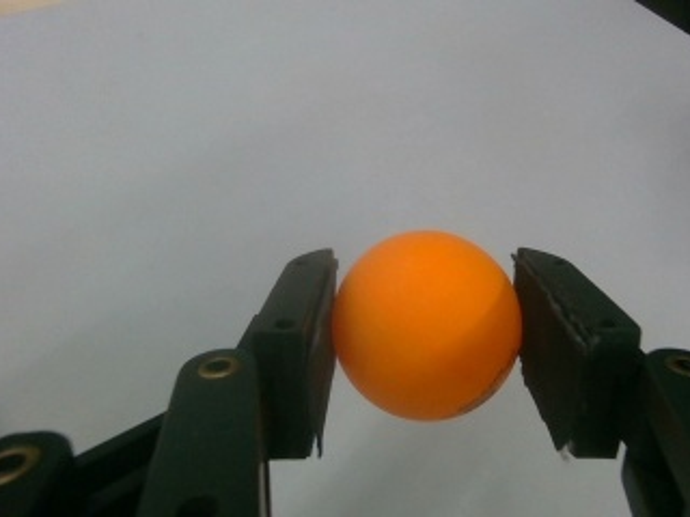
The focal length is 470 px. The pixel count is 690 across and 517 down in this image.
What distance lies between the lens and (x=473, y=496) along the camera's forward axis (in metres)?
0.185

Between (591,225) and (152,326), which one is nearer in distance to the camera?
(152,326)

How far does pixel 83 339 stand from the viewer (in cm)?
19.9

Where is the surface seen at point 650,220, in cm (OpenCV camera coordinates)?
(18.9, -2.3, 27.5)

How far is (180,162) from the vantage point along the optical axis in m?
0.252

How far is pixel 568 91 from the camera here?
0.330 meters

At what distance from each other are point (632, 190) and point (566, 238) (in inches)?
2.80

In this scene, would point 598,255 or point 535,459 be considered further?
point 598,255

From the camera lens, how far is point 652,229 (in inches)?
10.71

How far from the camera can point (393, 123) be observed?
288 mm

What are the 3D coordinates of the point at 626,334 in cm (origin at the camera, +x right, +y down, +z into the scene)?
(3.7, 1.0, 5.8)

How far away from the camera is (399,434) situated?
0.194 metres

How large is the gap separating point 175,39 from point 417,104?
15.7 cm

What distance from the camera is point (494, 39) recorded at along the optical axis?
350 mm

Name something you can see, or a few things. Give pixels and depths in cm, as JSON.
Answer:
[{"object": "orange ball", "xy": [425, 324], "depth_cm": 8.6}]

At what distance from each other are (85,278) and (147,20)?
186mm

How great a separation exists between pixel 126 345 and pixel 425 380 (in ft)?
0.513
